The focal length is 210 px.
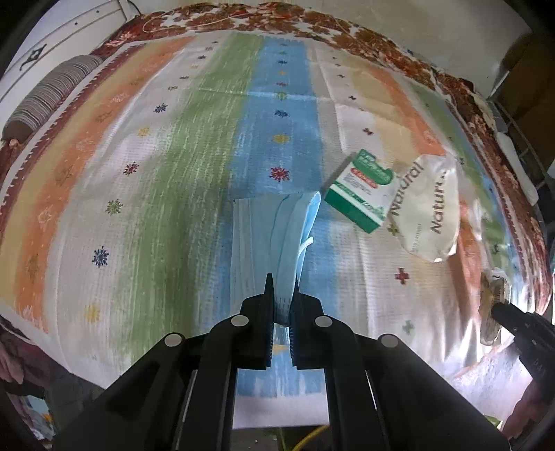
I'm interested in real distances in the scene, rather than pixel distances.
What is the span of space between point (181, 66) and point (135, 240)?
1.313 ft

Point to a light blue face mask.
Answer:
(267,236)

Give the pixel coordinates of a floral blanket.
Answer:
[382, 38]

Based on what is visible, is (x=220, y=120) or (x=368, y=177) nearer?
(x=368, y=177)

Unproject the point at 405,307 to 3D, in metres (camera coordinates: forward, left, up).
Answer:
(0.197, -0.140, -0.087)

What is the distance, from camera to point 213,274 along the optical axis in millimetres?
182

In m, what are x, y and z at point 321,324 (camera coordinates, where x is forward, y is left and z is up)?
(0.074, -0.015, -0.036)

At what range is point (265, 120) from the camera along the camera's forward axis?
27.6 centimetres

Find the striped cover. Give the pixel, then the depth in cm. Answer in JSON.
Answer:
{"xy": [173, 173], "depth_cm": 21.8}

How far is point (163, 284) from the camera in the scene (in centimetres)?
17.0

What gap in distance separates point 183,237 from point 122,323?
10.9 cm

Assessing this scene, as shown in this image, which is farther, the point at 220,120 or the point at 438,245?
the point at 220,120

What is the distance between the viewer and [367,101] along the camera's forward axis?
1.179 feet

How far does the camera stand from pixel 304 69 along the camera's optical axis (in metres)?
0.374

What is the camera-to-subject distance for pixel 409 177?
241mm

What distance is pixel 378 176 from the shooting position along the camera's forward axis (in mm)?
243

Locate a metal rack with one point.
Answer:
(520, 139)

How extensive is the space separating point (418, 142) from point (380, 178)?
20.7 centimetres

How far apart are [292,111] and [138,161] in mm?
237

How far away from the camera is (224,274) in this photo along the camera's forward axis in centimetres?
18.4

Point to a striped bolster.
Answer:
(52, 94)

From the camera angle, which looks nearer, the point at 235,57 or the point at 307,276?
the point at 307,276
